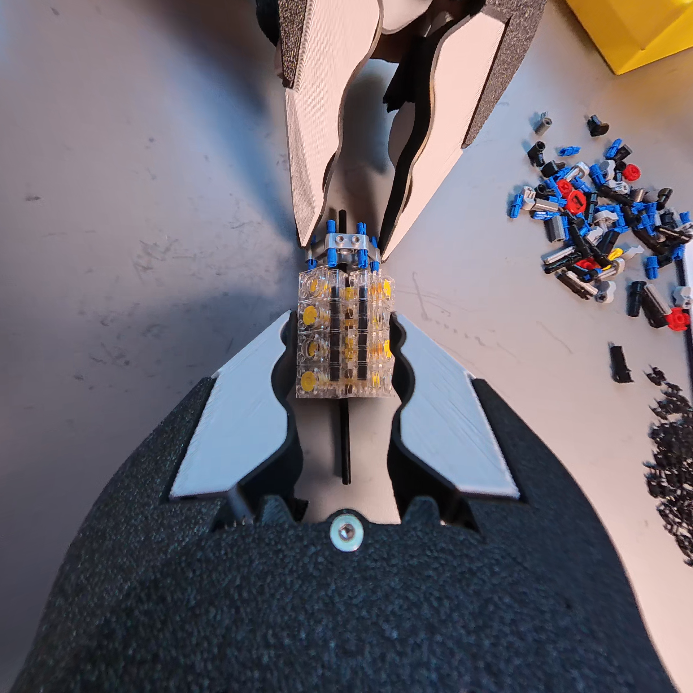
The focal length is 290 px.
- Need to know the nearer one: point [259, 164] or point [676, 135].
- Point [259, 164]
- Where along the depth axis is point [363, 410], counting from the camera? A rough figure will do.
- 16 cm
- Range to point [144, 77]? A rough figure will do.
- 17 cm
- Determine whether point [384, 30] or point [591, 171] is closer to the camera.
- Point [384, 30]
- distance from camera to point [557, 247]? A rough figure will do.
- 20 cm
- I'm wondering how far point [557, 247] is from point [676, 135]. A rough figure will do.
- 16 cm
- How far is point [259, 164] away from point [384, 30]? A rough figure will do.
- 9 cm
